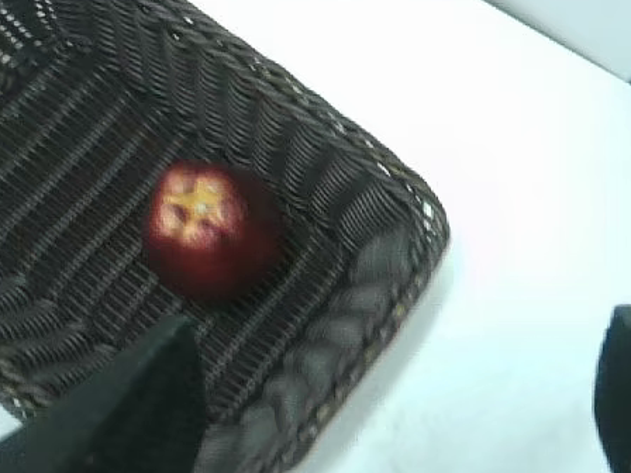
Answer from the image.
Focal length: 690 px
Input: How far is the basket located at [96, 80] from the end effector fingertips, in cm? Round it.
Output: 34
